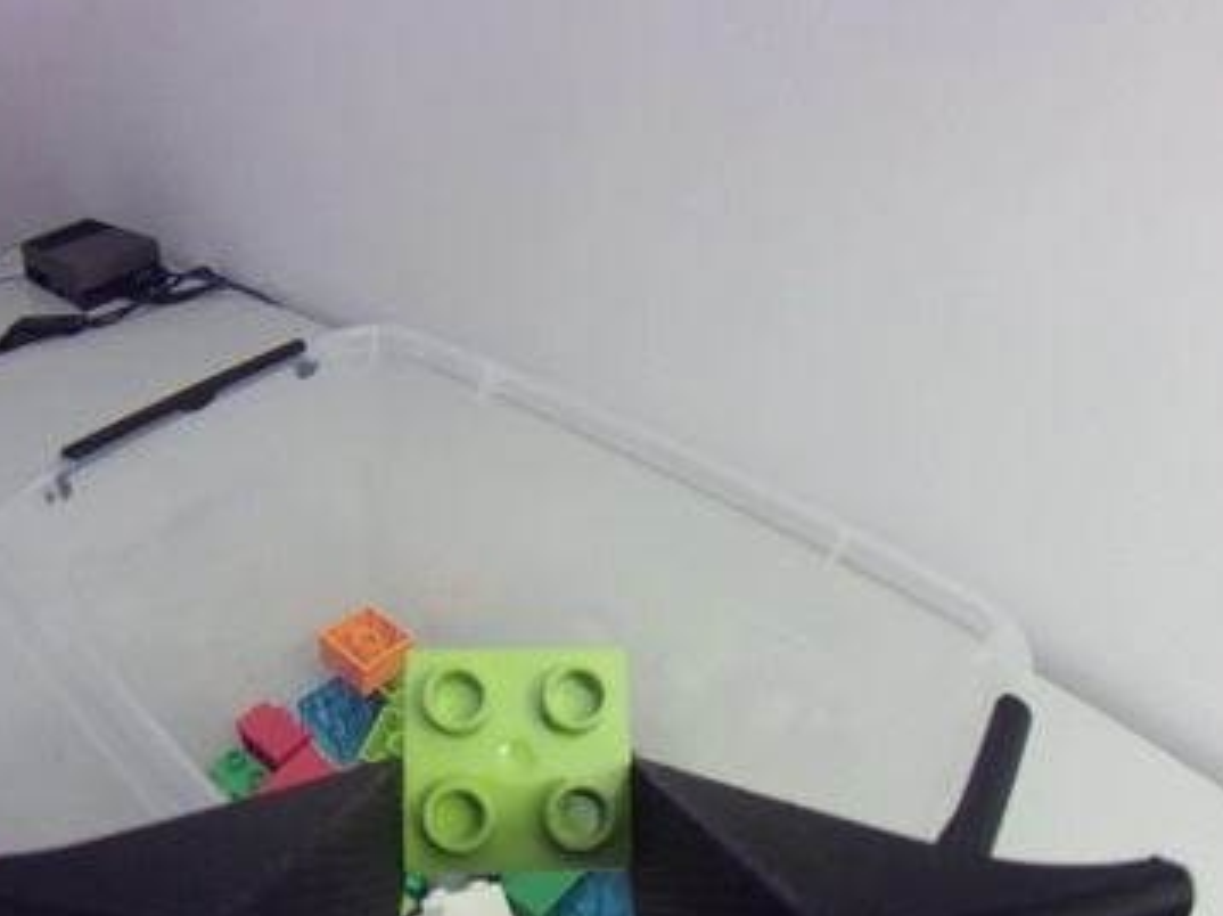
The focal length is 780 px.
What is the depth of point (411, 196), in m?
0.593
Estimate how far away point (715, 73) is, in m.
0.391
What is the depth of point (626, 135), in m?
0.450
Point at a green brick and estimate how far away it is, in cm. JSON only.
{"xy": [517, 760], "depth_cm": 10.0}
